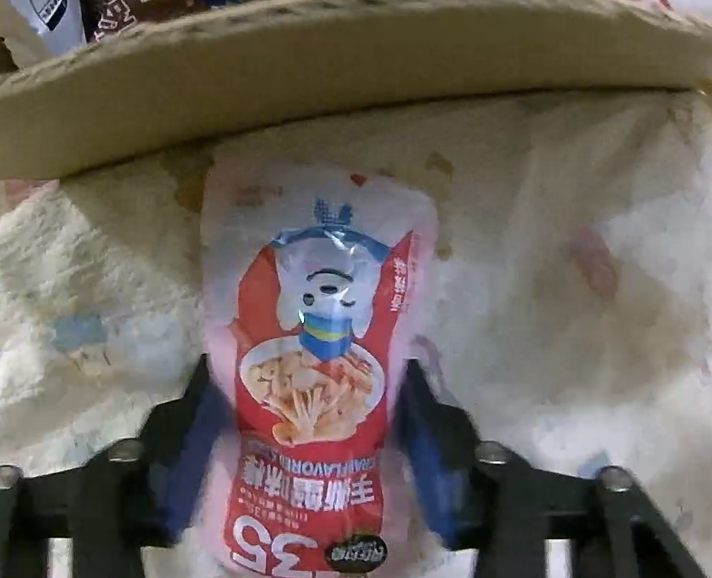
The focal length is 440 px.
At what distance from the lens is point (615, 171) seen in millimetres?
121

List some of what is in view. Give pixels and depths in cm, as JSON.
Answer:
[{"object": "pink-and-red snack pouch", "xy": [315, 343], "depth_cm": 10.1}]

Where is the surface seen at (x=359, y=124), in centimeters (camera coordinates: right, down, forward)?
(0.2, -4.4, 11.2)

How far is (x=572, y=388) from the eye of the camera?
116mm

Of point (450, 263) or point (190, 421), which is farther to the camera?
point (450, 263)

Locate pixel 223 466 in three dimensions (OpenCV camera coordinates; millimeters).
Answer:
(-34, 47, 104)

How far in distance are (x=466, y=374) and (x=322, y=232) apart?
54 mm

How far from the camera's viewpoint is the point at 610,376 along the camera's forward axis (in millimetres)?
118

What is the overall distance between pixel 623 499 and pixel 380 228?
0.082 m

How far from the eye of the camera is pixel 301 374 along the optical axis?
0.101 m

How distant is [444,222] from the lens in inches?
4.53

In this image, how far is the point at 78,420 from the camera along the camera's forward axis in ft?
0.326

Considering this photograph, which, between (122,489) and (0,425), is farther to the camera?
(0,425)

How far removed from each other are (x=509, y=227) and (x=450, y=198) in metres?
0.019

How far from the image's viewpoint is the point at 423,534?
0.354 ft

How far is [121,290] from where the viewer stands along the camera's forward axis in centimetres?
10.3

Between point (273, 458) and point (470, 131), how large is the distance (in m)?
0.103
